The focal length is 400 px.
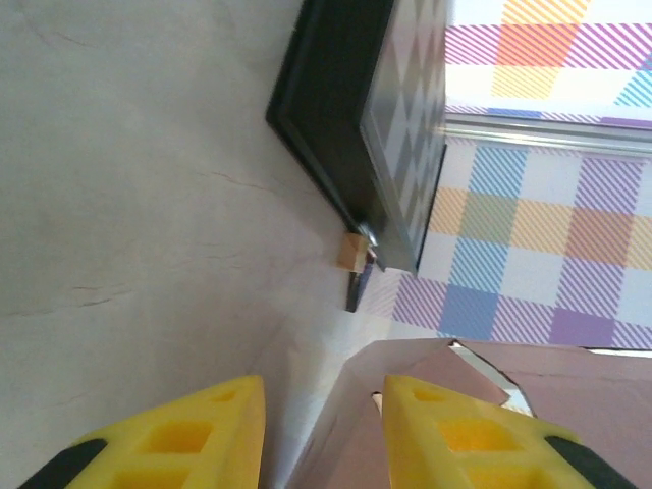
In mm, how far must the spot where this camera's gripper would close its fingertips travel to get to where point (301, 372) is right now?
202

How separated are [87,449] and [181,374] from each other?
9.7cm

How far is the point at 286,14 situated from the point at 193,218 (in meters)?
0.10

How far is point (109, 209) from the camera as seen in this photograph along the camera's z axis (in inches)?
4.28

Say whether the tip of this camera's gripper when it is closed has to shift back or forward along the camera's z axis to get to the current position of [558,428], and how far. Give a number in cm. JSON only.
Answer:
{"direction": "back", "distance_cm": 2.7}

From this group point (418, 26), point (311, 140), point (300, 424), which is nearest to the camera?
point (311, 140)

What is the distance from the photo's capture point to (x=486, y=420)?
0.07 meters

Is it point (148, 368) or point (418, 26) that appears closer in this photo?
point (148, 368)

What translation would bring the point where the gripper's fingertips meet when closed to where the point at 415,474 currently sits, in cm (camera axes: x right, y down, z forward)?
(1.5, 0.2, -2.8)

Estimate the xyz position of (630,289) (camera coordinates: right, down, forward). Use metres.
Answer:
(0.500, 0.071, 0.639)

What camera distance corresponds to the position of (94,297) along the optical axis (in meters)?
0.11

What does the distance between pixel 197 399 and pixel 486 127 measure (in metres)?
0.77

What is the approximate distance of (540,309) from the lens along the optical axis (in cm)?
67.1

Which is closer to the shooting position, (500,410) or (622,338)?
(500,410)

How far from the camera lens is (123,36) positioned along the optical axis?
0.10 metres

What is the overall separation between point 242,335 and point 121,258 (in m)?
0.09

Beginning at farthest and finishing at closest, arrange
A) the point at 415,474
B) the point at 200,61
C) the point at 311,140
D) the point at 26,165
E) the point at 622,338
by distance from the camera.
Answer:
the point at 622,338 > the point at 311,140 > the point at 200,61 > the point at 26,165 > the point at 415,474

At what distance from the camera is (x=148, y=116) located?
0.12 metres

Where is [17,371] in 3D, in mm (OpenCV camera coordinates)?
(-72, 30, 94)

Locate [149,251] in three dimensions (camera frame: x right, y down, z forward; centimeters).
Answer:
(-5.4, 0.2, 12.6)

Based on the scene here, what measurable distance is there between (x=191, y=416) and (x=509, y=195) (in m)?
0.75

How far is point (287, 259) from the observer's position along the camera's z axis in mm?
227

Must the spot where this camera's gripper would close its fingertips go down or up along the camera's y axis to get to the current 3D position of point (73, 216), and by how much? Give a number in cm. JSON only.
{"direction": "up", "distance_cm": 4.3}

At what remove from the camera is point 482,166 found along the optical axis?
0.74m

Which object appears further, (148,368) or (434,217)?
(434,217)

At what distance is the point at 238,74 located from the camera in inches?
5.91

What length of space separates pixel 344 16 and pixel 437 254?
606 mm
